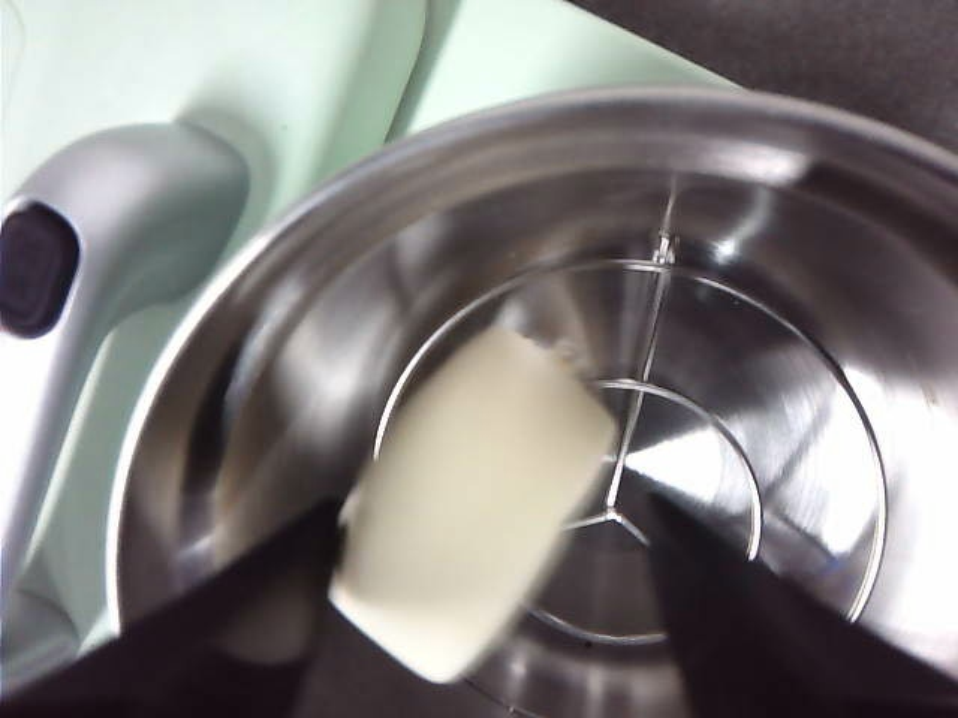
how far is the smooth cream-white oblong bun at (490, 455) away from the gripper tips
~21 mm

